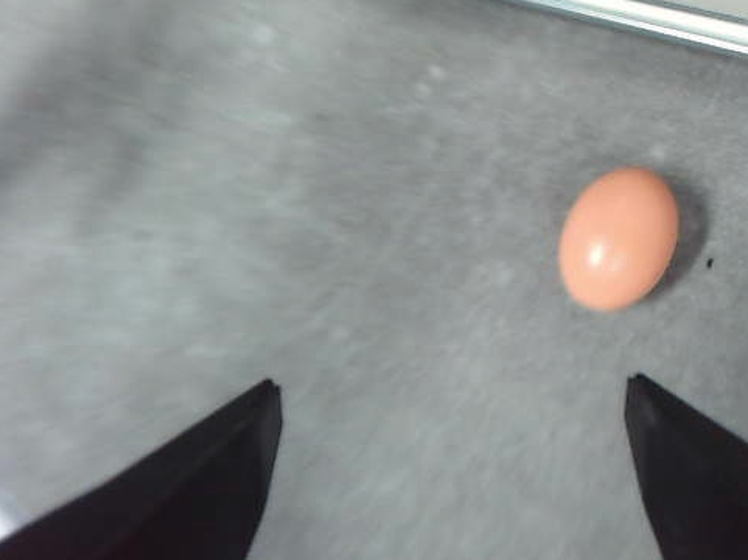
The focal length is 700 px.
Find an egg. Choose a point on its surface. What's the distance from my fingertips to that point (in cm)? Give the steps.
Where the fingertips would meet: pixel (458, 399), depth ≈ 12.3 cm
Egg: pixel (621, 240), depth ≈ 26.4 cm
Ahead = object depth − fingertip depth = 26.4 − 12.3 = 14.1 cm
Right of the fingertips ≈ 6.3 cm
Down from the fingertips ≈ -2.6 cm
Distance = √(ahead² + right² + down²) = √(14.1² + 6.3² + (-2.6)²) = 15.7 cm
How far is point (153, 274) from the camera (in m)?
0.387
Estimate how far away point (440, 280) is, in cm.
32.5
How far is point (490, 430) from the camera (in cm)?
29.3
